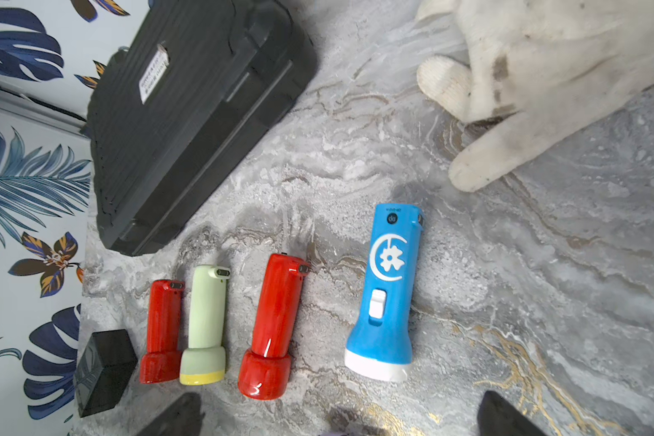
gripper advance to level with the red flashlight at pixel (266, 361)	12.3 cm
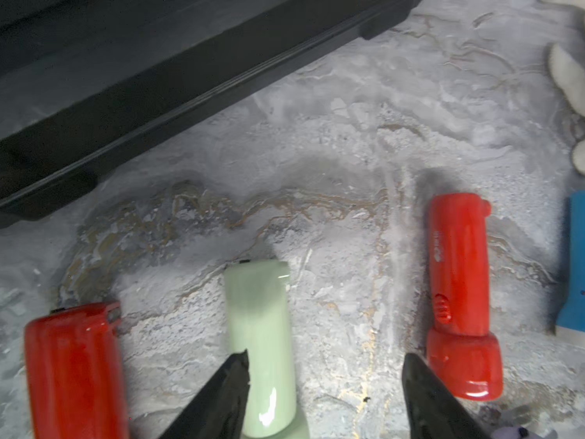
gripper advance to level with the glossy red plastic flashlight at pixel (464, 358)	4.7 cm
